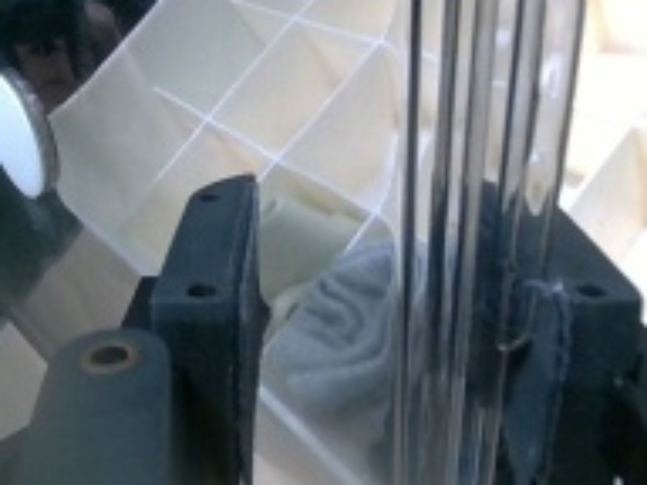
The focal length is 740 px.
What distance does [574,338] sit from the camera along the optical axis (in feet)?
0.24

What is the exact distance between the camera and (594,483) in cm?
7.6

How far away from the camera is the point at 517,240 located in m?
0.08

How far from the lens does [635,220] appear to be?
24.2cm

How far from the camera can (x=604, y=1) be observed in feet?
0.91

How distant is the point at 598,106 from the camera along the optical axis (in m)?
0.28

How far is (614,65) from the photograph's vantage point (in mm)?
287

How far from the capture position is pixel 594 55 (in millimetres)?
293
